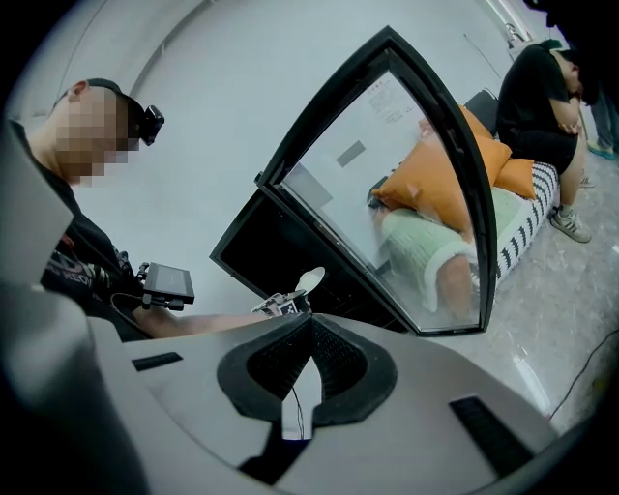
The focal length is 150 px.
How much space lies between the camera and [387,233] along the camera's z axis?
533 mm

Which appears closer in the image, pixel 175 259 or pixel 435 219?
pixel 435 219

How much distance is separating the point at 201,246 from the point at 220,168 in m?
0.528

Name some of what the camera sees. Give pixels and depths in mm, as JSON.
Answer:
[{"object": "plate", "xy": [312, 279], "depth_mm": 550}]

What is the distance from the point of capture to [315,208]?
0.357 metres

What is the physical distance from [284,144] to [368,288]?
17.79 inches

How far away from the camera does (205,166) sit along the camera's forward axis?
797 mm

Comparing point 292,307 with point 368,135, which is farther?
point 292,307

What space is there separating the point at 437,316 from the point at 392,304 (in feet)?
1.006

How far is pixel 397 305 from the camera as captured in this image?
0.478m

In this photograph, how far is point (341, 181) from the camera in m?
0.281

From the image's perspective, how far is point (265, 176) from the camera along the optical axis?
0.302 meters

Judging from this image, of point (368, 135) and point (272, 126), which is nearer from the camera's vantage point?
point (368, 135)

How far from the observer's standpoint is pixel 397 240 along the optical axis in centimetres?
51.9

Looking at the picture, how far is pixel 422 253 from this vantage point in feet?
1.276

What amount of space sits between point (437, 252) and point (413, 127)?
0.343 m

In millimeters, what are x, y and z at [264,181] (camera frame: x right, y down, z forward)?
(-105, -139, 313)

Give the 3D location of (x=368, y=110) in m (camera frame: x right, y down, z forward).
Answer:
(0.089, -0.198, 0.167)
